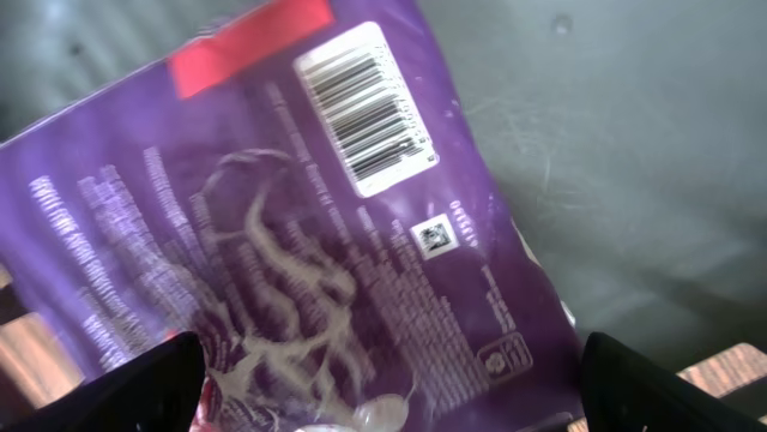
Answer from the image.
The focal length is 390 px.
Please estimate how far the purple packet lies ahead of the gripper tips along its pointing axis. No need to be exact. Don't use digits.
eleven millimetres

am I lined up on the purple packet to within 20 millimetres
no

